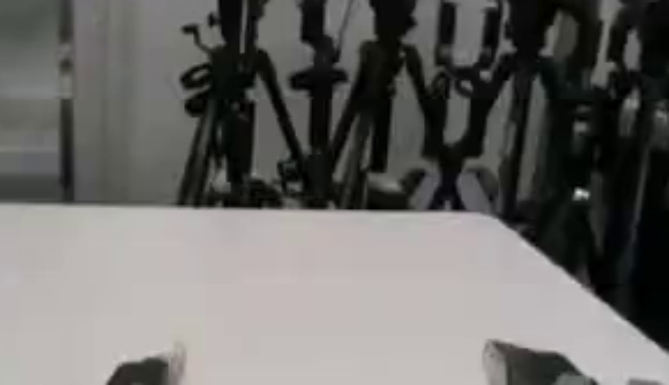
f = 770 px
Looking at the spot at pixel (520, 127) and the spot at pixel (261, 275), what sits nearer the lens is the spot at pixel (261, 275).
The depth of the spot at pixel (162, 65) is 1.67 metres.
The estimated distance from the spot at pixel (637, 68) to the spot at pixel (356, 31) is 0.57 metres.
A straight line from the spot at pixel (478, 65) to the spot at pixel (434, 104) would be 0.16 metres long.
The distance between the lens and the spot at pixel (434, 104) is 1.46 metres.
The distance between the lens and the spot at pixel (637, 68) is 1.48 metres.
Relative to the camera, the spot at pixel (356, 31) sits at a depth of 1.62 metres.
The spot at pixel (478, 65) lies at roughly 1.54 metres from the camera.
